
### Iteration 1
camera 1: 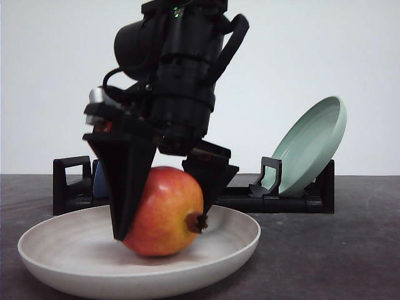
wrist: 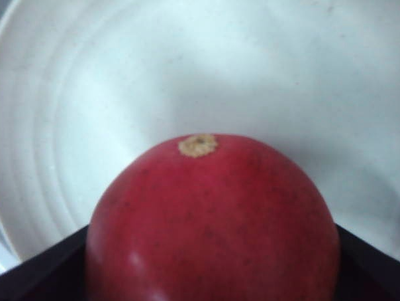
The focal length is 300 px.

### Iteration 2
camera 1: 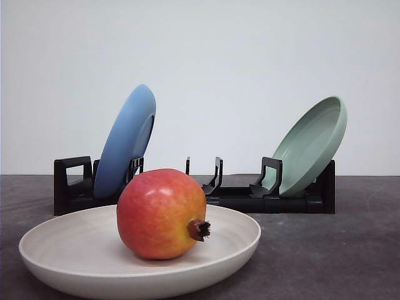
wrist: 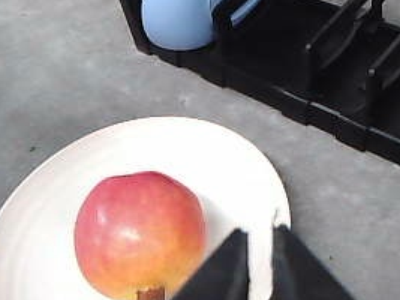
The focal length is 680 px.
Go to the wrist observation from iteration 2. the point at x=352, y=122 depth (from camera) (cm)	46.9
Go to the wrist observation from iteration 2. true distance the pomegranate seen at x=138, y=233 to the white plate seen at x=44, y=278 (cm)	10.2
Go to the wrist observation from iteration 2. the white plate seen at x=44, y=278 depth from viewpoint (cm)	45.9
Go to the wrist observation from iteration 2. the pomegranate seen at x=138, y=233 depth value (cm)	39.0
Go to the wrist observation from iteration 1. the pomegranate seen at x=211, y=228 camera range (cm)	6.7
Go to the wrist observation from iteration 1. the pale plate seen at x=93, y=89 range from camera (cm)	12.7
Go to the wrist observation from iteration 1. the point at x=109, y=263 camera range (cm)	7.2
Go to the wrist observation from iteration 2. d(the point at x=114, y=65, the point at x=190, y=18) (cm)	13.0
